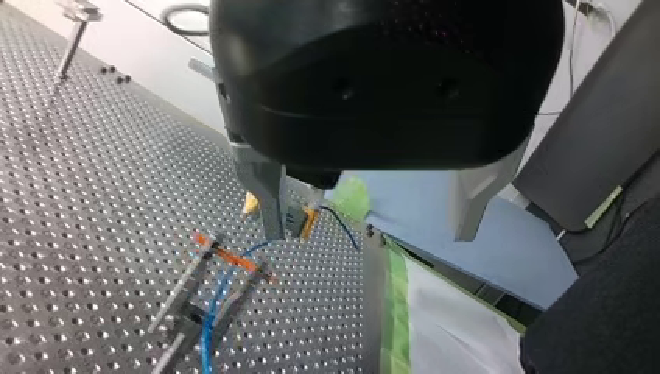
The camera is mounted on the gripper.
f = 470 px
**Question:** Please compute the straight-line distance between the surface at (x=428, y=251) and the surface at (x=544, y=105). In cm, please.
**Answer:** The actual distance between the surface at (x=428, y=251) and the surface at (x=544, y=105) is close to 81.8 cm.

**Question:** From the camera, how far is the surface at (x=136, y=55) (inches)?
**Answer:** From the lens, the surface at (x=136, y=55) is about 49.1 in away.

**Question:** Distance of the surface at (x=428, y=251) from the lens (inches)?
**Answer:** The estimated depth of the surface at (x=428, y=251) from the camera is 36.3 in.

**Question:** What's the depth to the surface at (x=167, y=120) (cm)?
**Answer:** From the lens, the surface at (x=167, y=120) is about 76.0 cm away.

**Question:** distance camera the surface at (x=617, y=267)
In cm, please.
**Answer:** From the lens, the surface at (x=617, y=267) is about 77.3 cm away.

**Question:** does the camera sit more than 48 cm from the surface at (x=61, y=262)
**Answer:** No.

